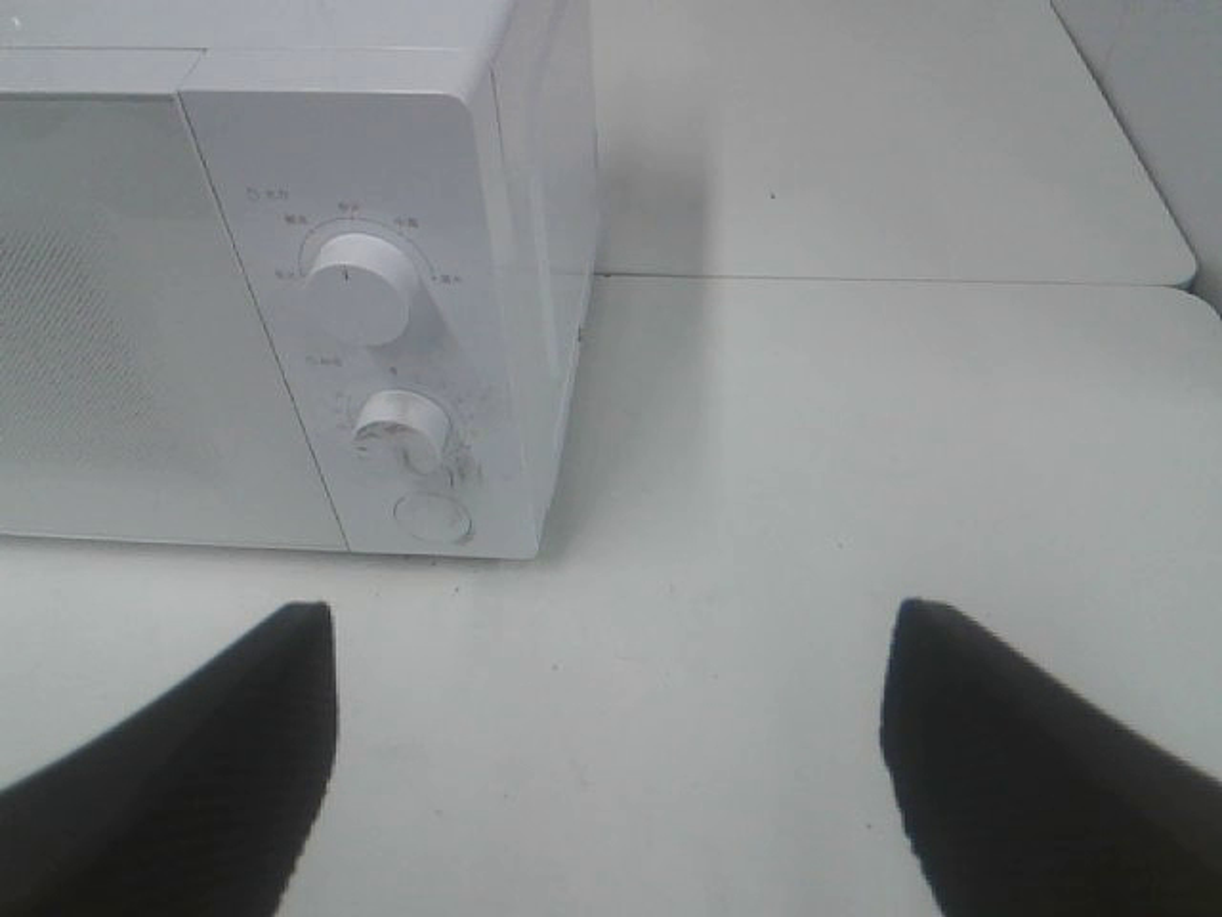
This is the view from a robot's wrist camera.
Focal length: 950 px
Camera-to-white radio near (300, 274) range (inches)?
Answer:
Its depth is about 13.4 inches.
